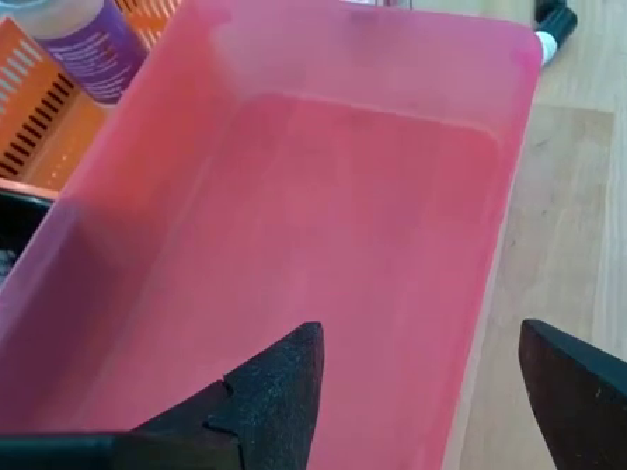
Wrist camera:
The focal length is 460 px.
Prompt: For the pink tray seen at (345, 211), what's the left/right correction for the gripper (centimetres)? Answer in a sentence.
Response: With respect to the gripper tips, the lateral displacement of the pink tray seen at (345, 211) is 2.8 centimetres to the left.

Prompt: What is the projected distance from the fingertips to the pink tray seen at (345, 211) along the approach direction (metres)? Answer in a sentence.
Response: Counting only the direction the gripper points, the pink tray seen at (345, 211) is ahead of the jaw tips by 0.149 metres.

